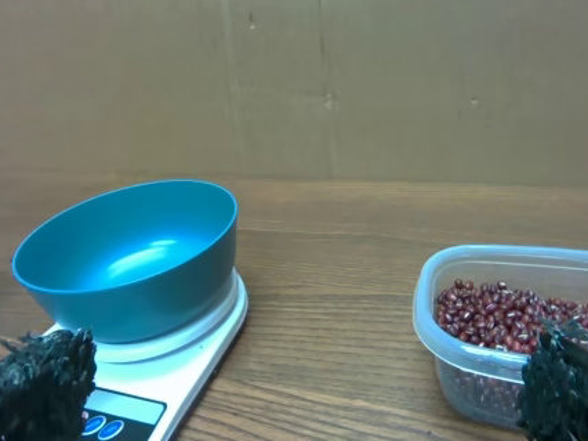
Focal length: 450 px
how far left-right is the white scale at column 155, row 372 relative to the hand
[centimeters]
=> left by 11.4
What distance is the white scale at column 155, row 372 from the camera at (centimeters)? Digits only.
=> 31.6
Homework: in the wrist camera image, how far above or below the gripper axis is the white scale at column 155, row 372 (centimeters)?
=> down by 17.8
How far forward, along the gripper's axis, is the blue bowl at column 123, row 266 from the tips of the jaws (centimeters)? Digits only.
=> 27.1
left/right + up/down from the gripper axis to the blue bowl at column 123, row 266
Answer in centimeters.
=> left by 17.7 / down by 16.2
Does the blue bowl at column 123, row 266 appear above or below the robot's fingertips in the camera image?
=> above
